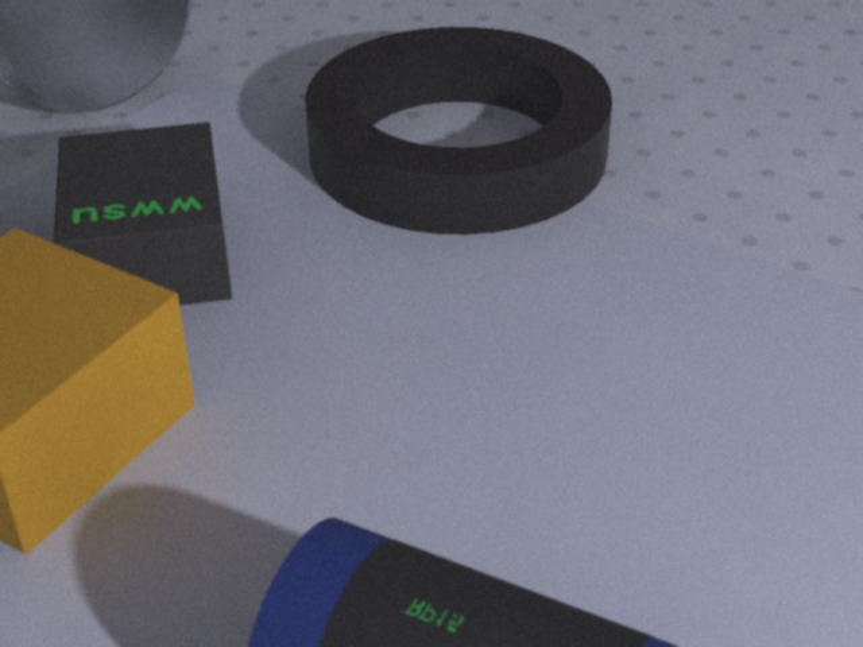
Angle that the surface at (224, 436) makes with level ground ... 0 deg
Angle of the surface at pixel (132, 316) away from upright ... 89 deg
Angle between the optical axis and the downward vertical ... 52 deg
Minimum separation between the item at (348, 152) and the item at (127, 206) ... 1.4 inches
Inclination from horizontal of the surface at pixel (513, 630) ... 1 deg
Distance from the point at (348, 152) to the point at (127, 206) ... 3.1 inches
